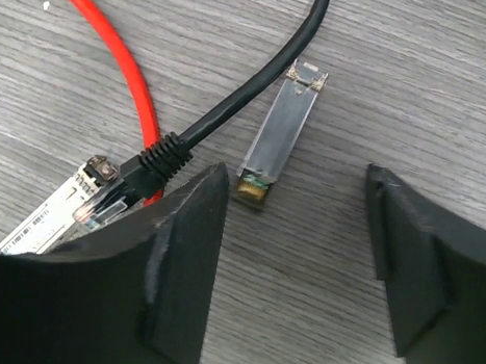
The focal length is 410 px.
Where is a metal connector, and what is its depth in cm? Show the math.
Pixel: (264, 162)
Opposite edges: (244, 201), (312, 66)
Apparent span = √((312 − 244)² + (201 − 66)²) = 151 px
Physical span ≈ 5.8 cm
Distance from the camera = focal length × physical span ÷ apparent span = 410 × 5.8 ÷ 151 = 15.7 cm
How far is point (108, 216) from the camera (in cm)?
13.9
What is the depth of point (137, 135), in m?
0.156
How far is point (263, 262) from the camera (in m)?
0.147
